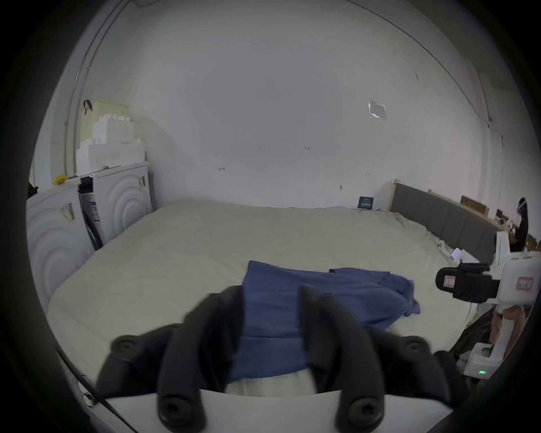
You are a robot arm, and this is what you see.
Operator: What is the true 3D distance from pixel column 384, row 189 to pixel column 159, row 236, in mm? Number only.
Robot: 1835
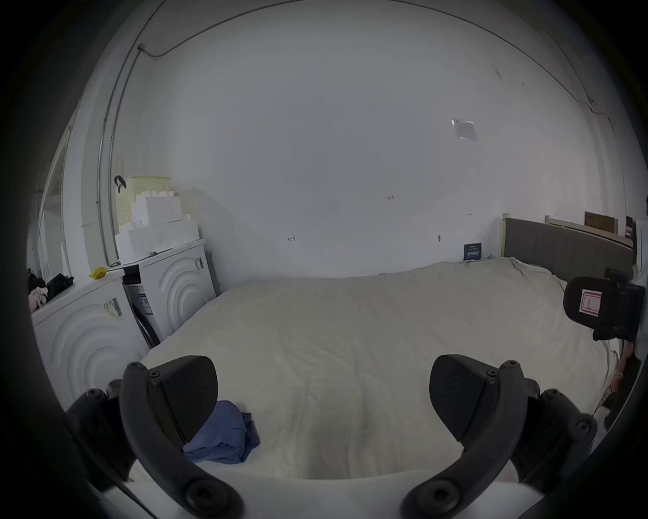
Operator: What is the true 3D distance from pixel column 245, row 133 to pixel column 422, row 303, in mm? Number only.
Robot: 1432
